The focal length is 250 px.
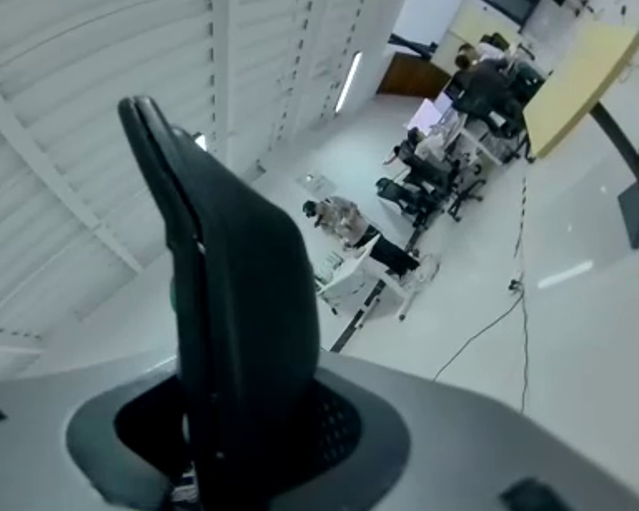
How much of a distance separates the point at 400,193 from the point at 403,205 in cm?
25.6

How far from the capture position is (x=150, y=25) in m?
1.01

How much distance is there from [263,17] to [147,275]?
3.50 m

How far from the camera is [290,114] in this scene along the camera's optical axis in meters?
3.65

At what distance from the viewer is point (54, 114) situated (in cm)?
84.6

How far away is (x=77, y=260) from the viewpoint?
1896 mm

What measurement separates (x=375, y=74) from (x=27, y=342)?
311.28 inches

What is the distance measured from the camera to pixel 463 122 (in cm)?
290.3

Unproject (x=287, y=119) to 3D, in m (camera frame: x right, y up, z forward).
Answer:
(-0.432, 2.212, 3.744)

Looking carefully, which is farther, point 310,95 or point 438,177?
point 310,95

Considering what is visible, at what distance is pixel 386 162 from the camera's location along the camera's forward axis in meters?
3.17

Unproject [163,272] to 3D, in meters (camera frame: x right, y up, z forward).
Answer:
(-2.134, -0.283, 3.065)

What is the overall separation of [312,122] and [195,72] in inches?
136.25

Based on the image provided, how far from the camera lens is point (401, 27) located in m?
5.71

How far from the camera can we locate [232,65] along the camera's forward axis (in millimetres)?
1728

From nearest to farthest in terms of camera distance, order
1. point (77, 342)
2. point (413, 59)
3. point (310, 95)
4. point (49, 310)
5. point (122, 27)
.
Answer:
point (122, 27)
point (49, 310)
point (77, 342)
point (310, 95)
point (413, 59)

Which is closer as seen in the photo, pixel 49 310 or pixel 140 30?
pixel 140 30

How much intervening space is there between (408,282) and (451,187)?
4.235 feet

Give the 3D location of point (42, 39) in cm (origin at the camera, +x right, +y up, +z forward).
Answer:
(-135.9, 115.1, 48.7)

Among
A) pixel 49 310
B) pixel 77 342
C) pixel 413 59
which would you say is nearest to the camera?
pixel 49 310

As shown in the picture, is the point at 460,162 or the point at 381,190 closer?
the point at 460,162

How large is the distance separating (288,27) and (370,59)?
281.8 cm

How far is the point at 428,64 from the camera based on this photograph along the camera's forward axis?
5.71 meters
